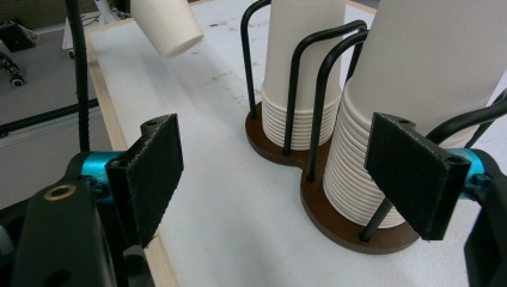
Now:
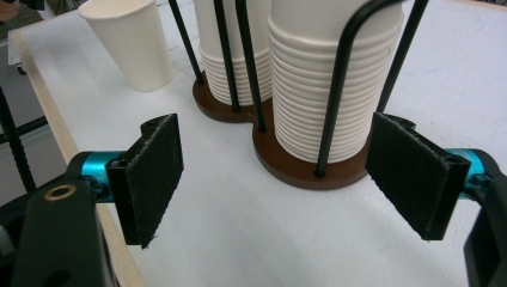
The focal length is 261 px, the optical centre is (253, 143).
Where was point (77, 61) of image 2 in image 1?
[137, 72]
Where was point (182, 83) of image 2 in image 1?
[234, 112]
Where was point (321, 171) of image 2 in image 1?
[367, 236]
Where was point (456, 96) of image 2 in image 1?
out of view
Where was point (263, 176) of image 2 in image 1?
[307, 226]
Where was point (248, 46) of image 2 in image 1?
[319, 111]
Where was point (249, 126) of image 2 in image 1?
[297, 171]
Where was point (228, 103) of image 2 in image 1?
[280, 145]
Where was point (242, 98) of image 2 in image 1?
[295, 143]
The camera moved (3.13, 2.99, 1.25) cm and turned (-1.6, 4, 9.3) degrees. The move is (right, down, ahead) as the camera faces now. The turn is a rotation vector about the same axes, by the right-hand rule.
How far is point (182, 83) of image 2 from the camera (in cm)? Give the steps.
Match in image 1: (234, 112)
Lens distortion: small
With the camera's turn undone = (234, 112) rotated by (1.6, -4, -9.3) degrees = (210, 109)
Disparity in x = 210 - 182 = 28 px
Pixels from centre = 210 - 253 = -43 px
Depth = (focal length * move right - pixels from centre * move ahead) / disparity = (261 * 3.13 - (-43) * 1.25) / 28 = (816.93 - (-53.75)) / 28 = 870.68 / 28 = 31.1 cm
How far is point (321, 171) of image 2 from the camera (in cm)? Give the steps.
Match in image 1: (367, 236)
Lens distortion: small
With the camera's turn undone = (367, 236) rotated by (1.6, -4, -9.3) degrees = (357, 208)
Disparity in y = 208 - 171 = 37 px
Pixels from centre = 208 - 143 = 65 px
Depth = (focal length * move down - pixels from centre * move ahead) / disparity = (261 * 2.99 - 65 * 1.25) / 37 = (780.39 - 81.25) / 37 = 699.14 / 37 = 18.9 cm
